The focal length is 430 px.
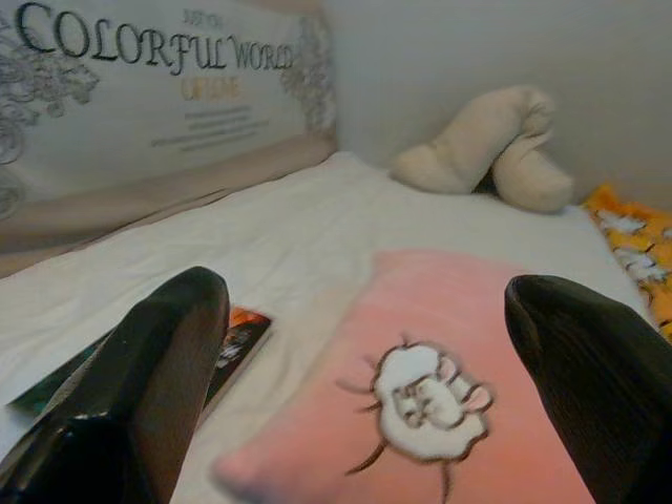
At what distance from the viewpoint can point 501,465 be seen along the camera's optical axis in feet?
0.74

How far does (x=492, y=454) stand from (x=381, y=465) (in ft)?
0.20

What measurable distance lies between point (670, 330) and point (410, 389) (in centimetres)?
53.9

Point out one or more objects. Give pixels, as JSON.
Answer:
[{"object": "pale patterned curtain", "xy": [159, 95]}]

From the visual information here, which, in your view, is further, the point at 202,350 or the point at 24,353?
the point at 24,353

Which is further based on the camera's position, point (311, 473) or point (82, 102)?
point (82, 102)

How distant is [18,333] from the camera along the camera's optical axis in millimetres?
437

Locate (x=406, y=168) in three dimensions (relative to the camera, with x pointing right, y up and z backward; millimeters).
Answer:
(198, 221, -1163)

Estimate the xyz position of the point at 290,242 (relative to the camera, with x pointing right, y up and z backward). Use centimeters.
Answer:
(-7.6, 1.3, -73.3)

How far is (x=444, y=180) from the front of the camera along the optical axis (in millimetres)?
1131

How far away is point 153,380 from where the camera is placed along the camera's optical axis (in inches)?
2.45

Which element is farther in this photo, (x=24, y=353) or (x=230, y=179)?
(x=230, y=179)

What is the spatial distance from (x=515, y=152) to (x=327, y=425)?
1034 millimetres

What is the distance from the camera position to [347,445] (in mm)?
234

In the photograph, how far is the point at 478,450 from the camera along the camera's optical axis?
0.23m

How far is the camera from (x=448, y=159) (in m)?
1.14

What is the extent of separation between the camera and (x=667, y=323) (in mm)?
609

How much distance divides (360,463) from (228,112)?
83.4 cm
